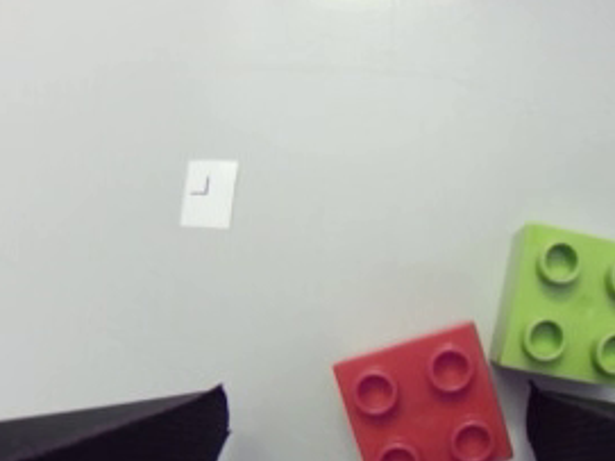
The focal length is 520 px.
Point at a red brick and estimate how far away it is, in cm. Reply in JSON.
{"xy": [425, 407], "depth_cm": 10.4}
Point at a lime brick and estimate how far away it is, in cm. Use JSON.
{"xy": [582, 305], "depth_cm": 10.2}
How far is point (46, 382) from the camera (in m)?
0.133
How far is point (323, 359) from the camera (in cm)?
12.6
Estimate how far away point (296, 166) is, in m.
0.131
